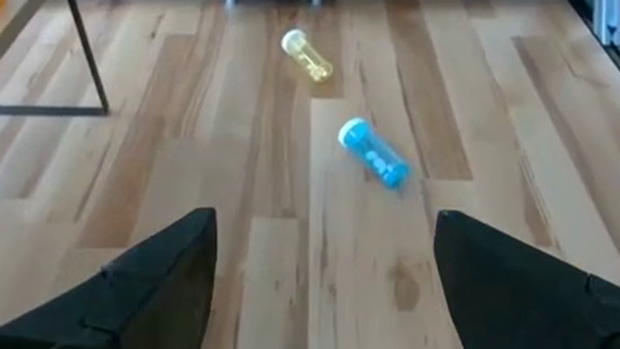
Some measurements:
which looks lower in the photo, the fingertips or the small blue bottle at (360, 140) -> the fingertips
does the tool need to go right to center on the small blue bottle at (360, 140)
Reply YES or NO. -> YES
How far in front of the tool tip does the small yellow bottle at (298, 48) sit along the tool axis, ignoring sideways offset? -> 16.9 inches
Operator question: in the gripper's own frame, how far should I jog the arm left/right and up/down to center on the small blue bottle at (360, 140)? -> 1.9 inches right and 3.3 inches down
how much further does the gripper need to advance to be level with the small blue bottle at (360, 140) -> 11.9 inches
